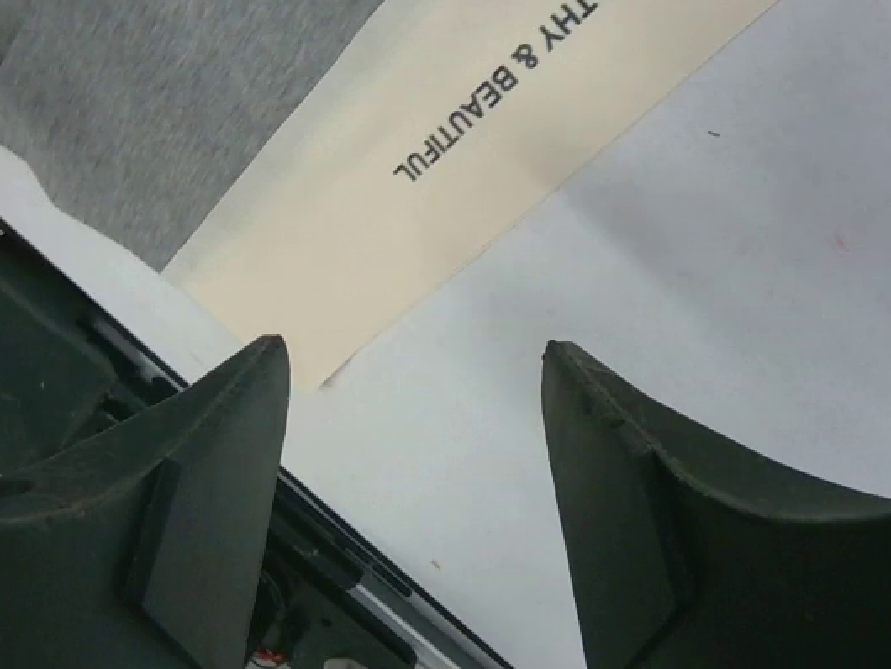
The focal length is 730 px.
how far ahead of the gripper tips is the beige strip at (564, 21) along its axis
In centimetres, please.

9.4 centimetres.

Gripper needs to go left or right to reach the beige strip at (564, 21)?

right

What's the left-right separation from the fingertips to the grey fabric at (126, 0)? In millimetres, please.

Maybe 94 millimetres left.

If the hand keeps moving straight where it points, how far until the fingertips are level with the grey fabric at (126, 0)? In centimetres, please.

The grey fabric at (126, 0) is 13.5 centimetres ahead.

